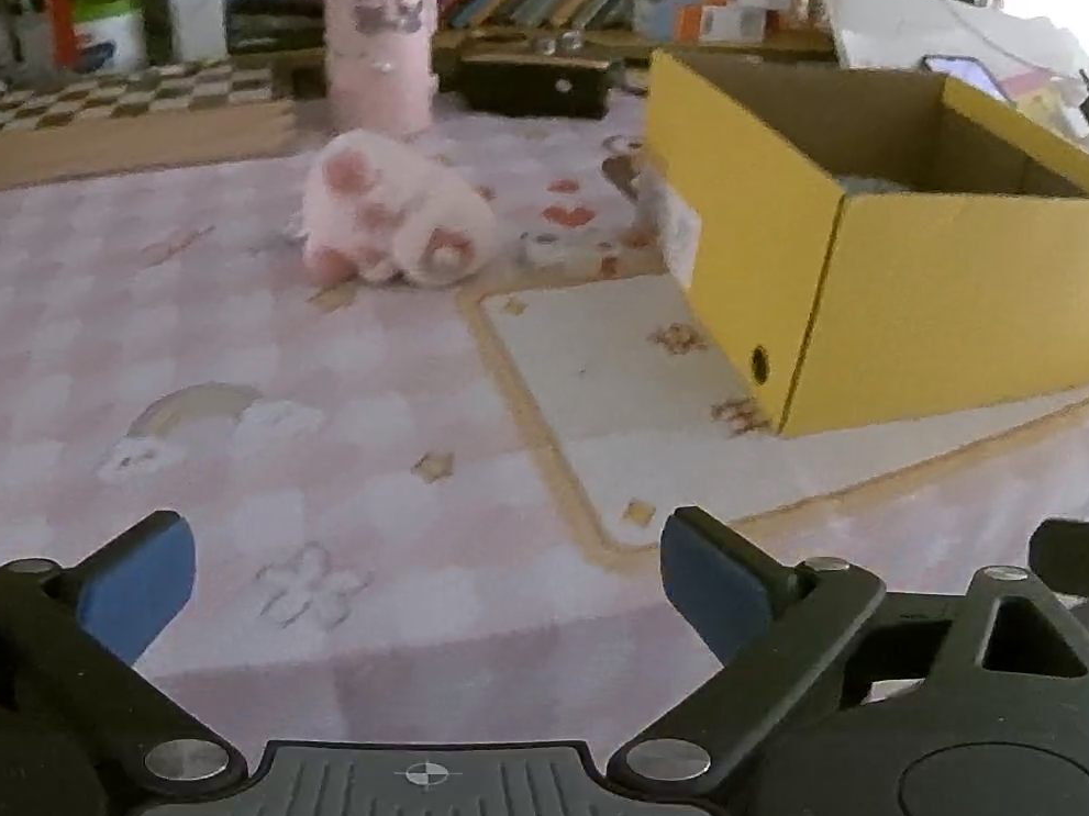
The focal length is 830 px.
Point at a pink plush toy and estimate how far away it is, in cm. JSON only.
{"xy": [387, 211], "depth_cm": 41.8}
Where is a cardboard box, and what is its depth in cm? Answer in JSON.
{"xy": [986, 284], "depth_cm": 30.6}
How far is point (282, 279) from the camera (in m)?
0.459
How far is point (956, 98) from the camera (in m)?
0.469
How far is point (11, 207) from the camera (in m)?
0.553
